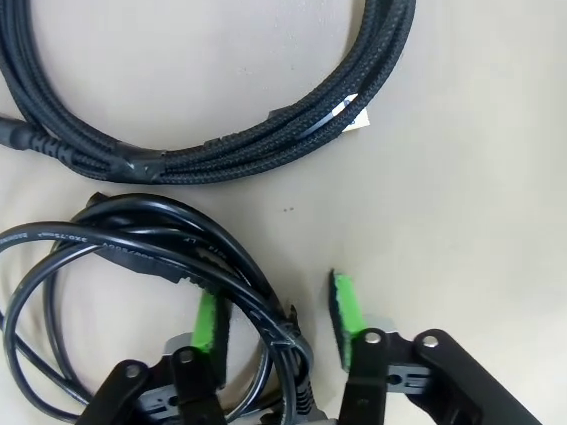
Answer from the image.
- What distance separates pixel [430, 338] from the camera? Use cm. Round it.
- 10 cm
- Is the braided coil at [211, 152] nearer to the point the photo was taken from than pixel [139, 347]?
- Yes
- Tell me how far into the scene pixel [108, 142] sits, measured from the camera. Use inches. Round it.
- 5 in
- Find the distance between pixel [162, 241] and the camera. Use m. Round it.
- 0.12 m
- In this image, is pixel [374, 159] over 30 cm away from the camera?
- No
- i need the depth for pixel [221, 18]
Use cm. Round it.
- 11 cm
